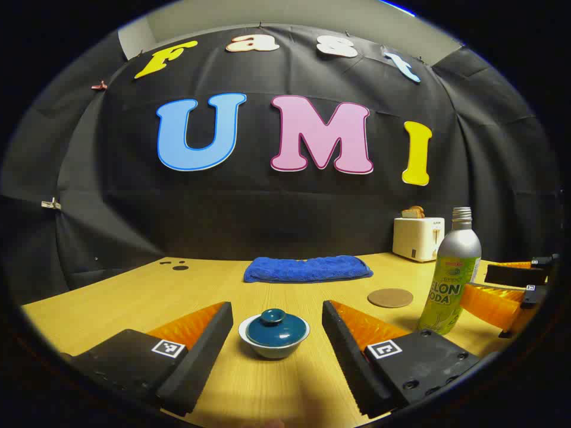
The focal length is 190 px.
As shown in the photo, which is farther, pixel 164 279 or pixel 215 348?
pixel 164 279

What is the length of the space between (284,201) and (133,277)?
0.562 m

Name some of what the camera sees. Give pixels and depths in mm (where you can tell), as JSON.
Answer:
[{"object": "folded blue towel", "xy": [307, 268], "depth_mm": 502}, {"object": "round brown coaster", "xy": [390, 297], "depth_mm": 296}, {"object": "table", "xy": [94, 303]}, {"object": "dark blue lid", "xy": [275, 328], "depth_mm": 159}, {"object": "white toaster", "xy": [419, 238], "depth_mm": 512}]

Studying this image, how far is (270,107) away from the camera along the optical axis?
0.566 metres

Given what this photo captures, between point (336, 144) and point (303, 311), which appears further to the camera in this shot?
point (336, 144)

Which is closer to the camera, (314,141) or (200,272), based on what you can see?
(200,272)

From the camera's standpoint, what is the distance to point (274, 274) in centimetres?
47.7

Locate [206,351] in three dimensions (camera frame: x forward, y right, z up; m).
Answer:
(0.072, -0.043, -0.086)

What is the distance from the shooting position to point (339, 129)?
593 millimetres

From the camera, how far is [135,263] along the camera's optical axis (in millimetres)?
568

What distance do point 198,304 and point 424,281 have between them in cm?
51.4

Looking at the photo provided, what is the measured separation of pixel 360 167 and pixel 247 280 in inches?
22.14

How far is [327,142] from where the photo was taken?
23.73 inches

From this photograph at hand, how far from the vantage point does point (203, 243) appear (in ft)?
2.110

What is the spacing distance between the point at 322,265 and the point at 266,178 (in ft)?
1.183

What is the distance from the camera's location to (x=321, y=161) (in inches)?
24.37

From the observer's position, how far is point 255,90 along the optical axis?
54.8 cm

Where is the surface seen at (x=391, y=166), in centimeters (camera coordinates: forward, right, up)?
(63.0, 40.6, 20.9)
